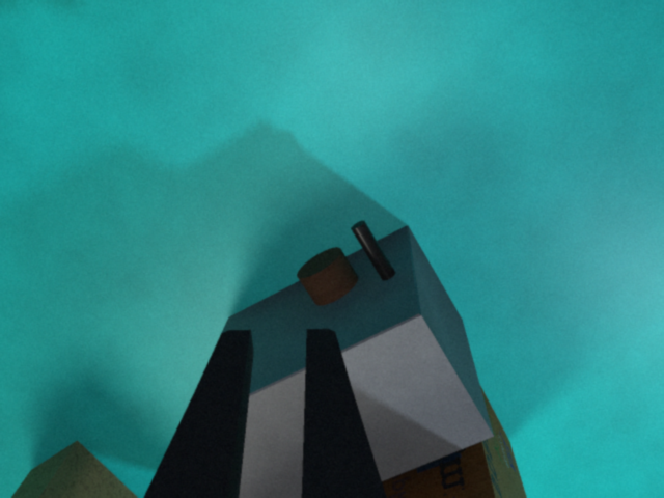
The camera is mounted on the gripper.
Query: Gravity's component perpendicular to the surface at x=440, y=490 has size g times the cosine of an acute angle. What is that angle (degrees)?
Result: 90°
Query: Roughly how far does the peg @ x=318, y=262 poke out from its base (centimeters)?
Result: 1.1 centimeters
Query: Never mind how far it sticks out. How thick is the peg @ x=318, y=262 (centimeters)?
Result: 1.7 centimeters
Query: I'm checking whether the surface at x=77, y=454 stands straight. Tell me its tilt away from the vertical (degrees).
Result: 0°
